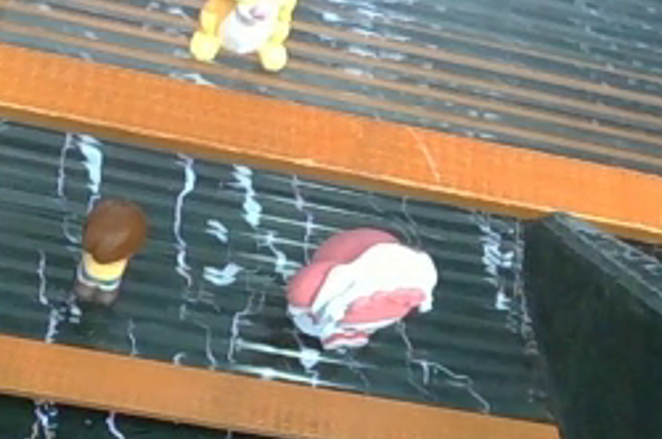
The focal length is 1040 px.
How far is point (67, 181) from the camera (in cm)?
45.1
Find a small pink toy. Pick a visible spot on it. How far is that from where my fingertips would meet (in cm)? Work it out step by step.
Where the fingertips would meet: pixel (226, 228), depth ≈ 14.9 cm
Small pink toy: pixel (369, 281), depth ≈ 37.6 cm
Forward = object depth − fingertip depth = 37.6 − 14.9 = 22.7 cm
Right of the fingertips ≈ 4.9 cm
Down from the fingertips ≈ 4.9 cm
Total distance = √(forward² + right² + down²) = √(22.7² + 4.9² + 4.9²) = 23.7 cm
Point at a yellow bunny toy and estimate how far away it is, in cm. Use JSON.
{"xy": [244, 17], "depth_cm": 30.0}
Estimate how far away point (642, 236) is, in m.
0.317
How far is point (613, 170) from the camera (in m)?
0.320
